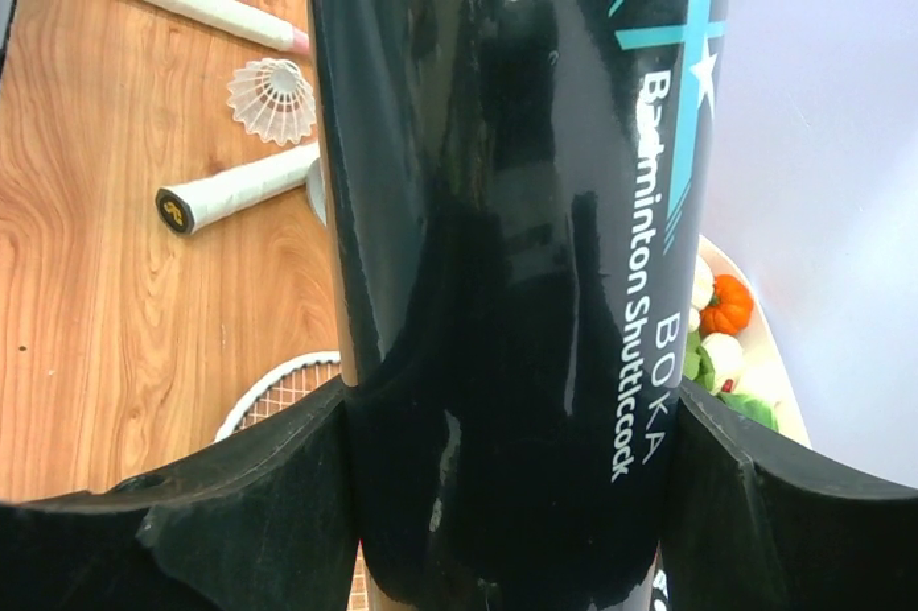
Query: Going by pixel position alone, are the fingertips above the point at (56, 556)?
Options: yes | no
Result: yes
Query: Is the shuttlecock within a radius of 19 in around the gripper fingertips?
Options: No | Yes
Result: Yes
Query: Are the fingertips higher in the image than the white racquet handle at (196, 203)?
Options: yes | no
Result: no
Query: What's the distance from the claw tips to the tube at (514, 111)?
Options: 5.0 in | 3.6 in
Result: 3.6 in
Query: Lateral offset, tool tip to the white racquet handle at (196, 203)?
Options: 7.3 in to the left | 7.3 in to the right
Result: 7.3 in to the left
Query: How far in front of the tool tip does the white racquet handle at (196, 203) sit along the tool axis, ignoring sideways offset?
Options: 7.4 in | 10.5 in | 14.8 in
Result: 7.4 in
